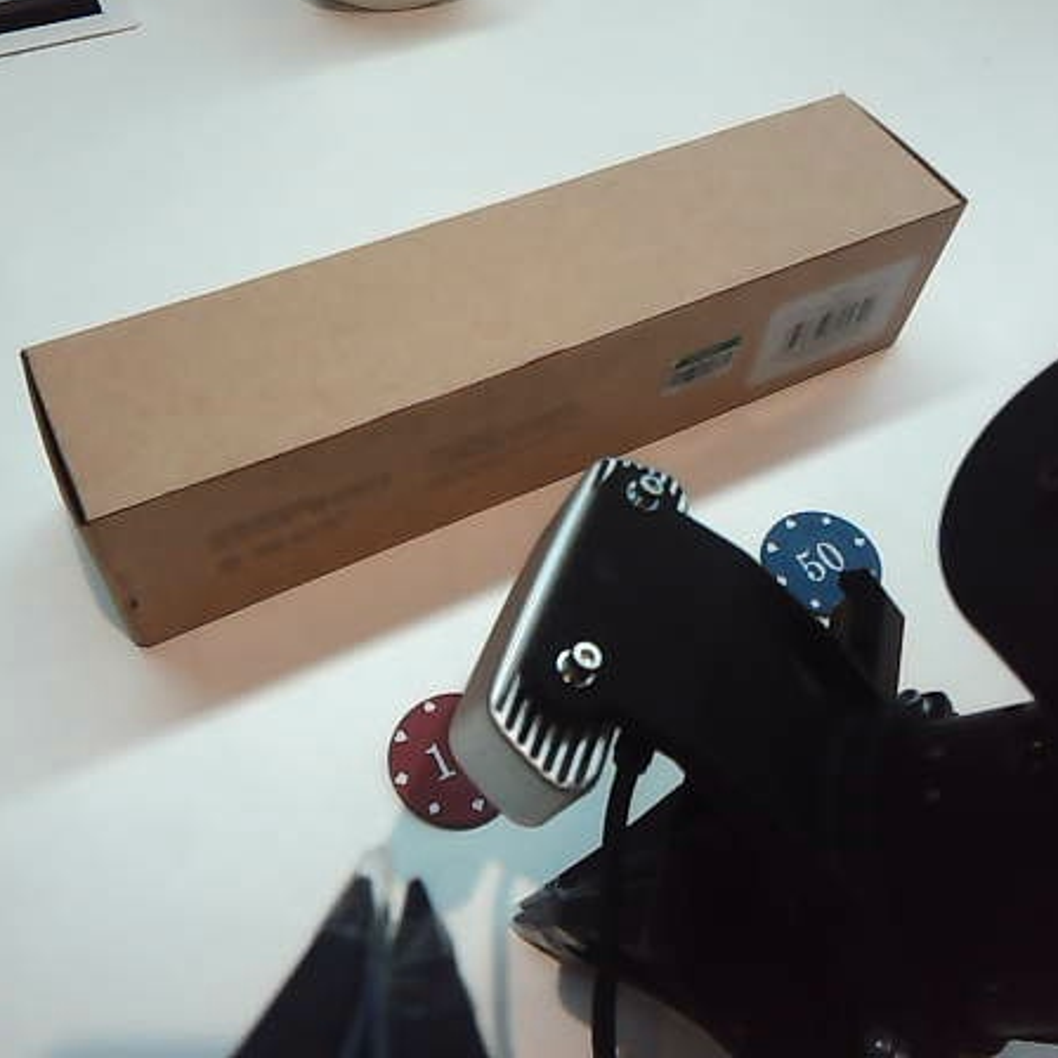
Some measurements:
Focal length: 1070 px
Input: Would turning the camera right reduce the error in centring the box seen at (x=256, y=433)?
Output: No.
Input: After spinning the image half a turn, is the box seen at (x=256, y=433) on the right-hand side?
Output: Yes.
